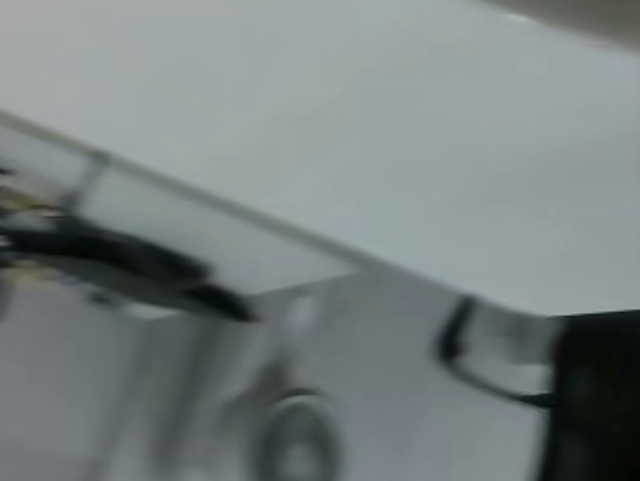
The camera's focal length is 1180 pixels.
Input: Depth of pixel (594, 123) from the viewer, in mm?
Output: Around 396 millimeters.
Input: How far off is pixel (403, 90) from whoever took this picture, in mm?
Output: Around 427 millimeters.
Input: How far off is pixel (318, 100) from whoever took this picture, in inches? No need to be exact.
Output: Around 18 inches.
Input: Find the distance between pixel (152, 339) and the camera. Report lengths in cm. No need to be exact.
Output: Around 246 centimeters.
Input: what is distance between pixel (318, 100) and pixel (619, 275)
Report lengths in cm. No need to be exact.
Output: Around 18 centimeters.
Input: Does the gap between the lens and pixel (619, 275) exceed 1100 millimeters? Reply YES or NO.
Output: NO.
